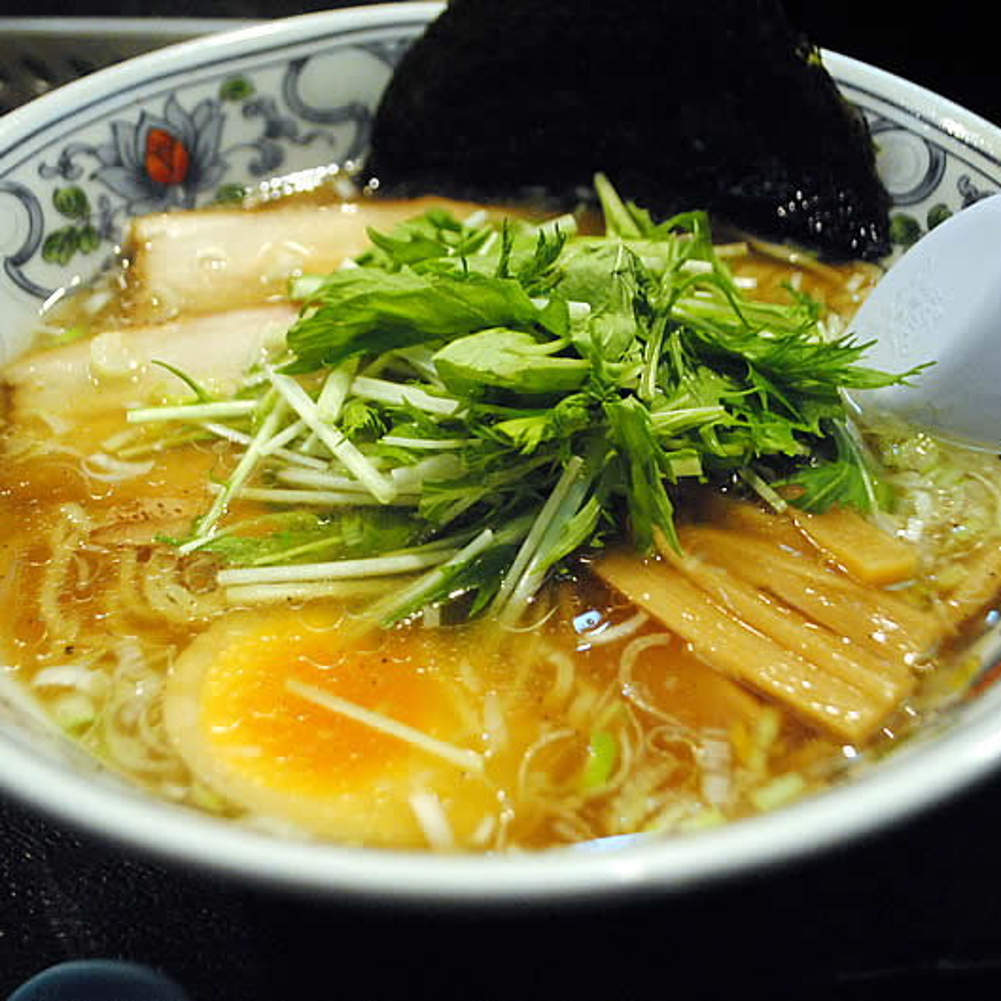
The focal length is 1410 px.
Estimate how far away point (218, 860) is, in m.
0.141
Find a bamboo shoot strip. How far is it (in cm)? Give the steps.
Position in the image: (742, 648)
Edge pixels: (598, 561), (871, 731)
Size in pixels = √((871 - 598)² + (731 - 561)²) = 322 px
Real size ≈ 4.4 cm
Distance = focal length × real size / size in pixels = 1410 × 4.4 / 322 = 19.3 cm
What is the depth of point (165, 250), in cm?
26.7
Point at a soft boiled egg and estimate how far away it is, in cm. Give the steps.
Position in the image: (335, 727)
Edge pixels: (173, 670), (498, 795)
Size in pixels = √((498 - 173)² + (795 - 670)²) = 348 px
Real size ≈ 4.6 cm
Distance = focal length × real size / size in pixels = 1410 × 4.6 / 348 = 18.6 cm
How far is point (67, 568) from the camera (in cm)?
21.2
